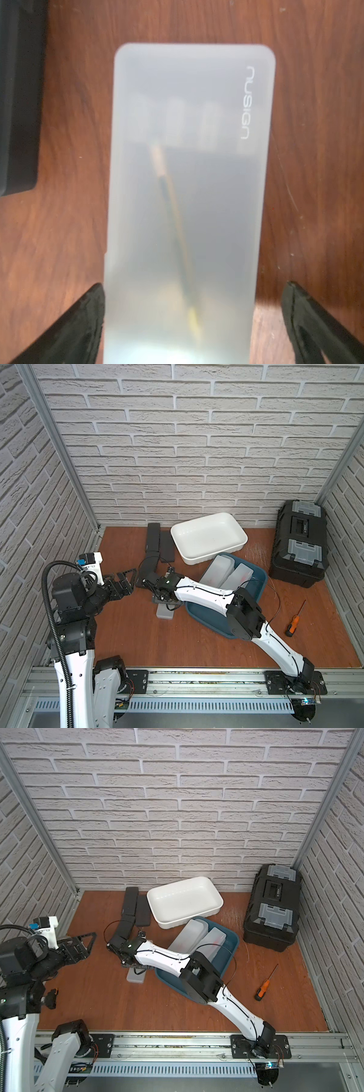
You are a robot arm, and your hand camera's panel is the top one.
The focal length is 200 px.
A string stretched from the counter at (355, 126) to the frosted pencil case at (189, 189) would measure 9.2 cm.
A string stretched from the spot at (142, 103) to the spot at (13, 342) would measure 16.7 cm.
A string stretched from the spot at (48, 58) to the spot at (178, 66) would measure 7.9 cm.
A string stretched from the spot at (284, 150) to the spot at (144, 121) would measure 7.7 cm.
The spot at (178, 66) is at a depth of 10.5 cm.
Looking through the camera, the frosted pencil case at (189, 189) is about 10.9 cm away.
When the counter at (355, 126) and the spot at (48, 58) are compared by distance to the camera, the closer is the counter at (355, 126).
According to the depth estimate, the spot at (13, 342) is 14.3 cm from the camera.
